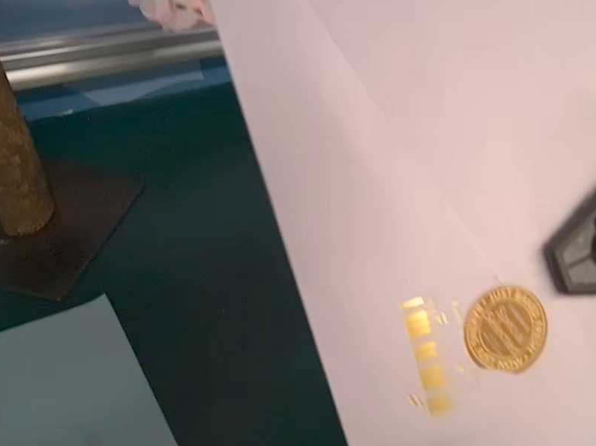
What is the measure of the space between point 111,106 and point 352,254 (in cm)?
53.9

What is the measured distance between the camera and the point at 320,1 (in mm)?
139

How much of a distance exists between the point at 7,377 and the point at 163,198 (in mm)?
188

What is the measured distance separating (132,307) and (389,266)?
1.210 feet

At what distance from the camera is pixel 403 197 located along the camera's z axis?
13.4cm

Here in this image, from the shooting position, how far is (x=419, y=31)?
134 mm

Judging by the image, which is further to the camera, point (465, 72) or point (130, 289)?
point (130, 289)

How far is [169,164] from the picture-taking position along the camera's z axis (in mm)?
577

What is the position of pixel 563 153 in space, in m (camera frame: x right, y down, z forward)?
(0.073, -0.019, 0.127)

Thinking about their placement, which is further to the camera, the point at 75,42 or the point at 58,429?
the point at 75,42

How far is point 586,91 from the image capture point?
127 millimetres

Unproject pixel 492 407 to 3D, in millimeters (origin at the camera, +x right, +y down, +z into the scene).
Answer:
(51, 46, 122)

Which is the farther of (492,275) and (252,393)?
(252,393)

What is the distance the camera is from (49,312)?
459 mm

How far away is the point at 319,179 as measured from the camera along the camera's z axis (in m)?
0.138

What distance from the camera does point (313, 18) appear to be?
139 mm

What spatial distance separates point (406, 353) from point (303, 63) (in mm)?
75

